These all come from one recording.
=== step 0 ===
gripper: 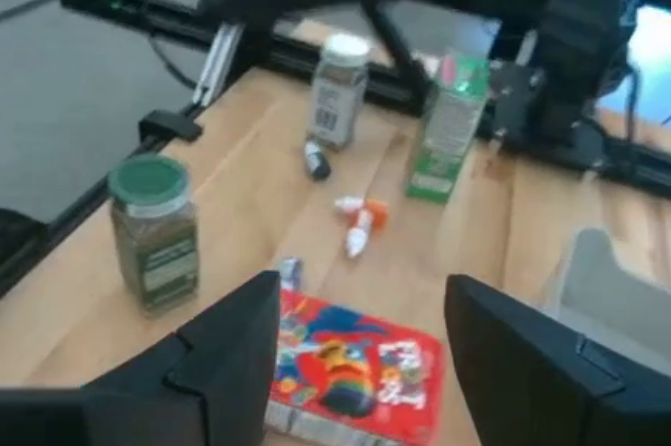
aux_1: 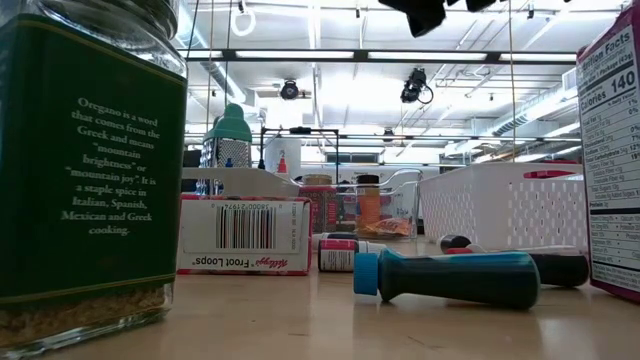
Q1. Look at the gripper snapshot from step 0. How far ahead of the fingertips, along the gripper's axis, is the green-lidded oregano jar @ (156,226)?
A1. Roughly 0.174 metres.

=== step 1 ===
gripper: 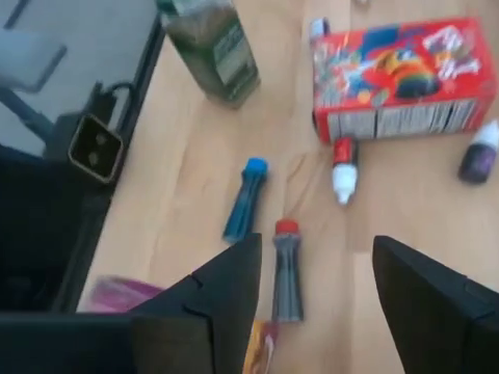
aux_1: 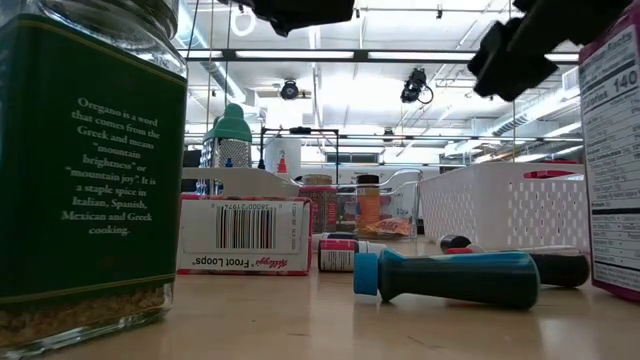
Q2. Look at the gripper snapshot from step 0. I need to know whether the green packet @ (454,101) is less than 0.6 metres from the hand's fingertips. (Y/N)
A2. Y.

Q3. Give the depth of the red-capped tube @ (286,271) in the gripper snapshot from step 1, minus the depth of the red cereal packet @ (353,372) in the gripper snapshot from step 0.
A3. -0.079 metres.

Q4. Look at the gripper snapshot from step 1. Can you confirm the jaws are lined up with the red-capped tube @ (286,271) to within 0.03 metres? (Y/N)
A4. N.

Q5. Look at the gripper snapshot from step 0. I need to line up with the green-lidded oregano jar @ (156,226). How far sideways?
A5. Left by 0.109 metres.

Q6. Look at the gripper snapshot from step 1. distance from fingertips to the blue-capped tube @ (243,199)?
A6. Roughly 0.141 metres.

